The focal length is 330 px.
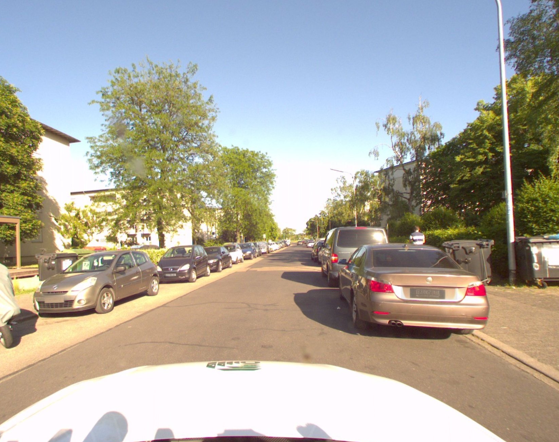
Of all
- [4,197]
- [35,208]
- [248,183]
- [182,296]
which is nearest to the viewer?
[182,296]

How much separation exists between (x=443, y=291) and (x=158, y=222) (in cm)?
2866

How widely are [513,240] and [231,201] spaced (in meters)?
58.8

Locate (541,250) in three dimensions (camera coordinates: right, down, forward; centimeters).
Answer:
(642, 76, 939)

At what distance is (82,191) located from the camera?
6119 centimetres

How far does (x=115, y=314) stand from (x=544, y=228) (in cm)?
1146

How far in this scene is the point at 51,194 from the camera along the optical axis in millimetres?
29258

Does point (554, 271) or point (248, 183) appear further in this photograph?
point (248, 183)

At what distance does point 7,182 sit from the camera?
1906cm

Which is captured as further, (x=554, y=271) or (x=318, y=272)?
(x=318, y=272)

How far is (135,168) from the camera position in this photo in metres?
22.7

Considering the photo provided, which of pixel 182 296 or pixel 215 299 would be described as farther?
pixel 182 296

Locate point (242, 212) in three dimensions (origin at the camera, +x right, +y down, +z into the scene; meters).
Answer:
(-8.13, -1.68, 66.47)

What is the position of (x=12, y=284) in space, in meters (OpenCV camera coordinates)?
(-4.49, 1.04, 4.82)

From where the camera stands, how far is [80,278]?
683cm

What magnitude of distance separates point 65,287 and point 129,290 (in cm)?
185

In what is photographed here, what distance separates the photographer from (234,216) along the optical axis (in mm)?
74032

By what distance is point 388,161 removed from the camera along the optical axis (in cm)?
3492

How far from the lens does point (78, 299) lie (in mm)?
6580

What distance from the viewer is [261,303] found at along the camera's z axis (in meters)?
7.96

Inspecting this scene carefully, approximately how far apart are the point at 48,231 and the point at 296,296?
3007 cm

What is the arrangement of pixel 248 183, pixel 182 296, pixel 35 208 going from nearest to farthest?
pixel 182 296
pixel 35 208
pixel 248 183

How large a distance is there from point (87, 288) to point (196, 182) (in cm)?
2231
